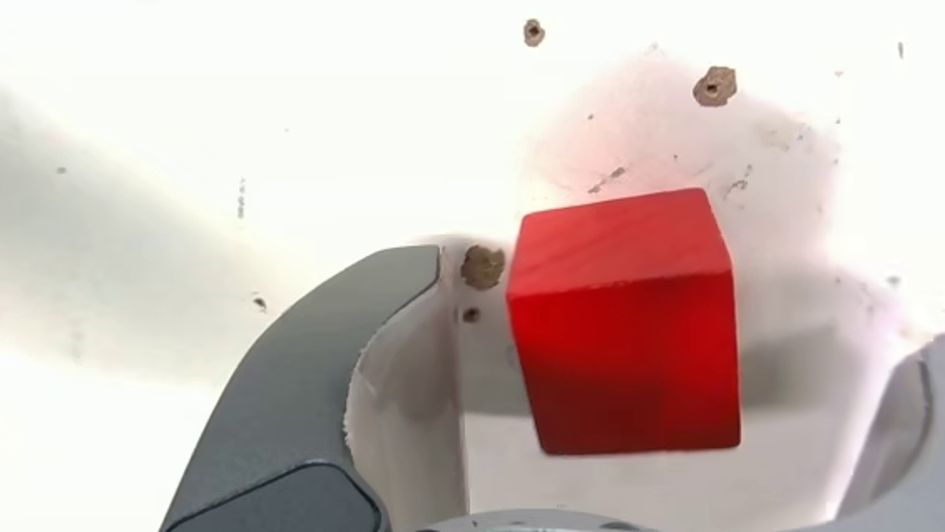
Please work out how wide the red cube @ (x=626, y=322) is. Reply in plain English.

Maybe 0.04 m.

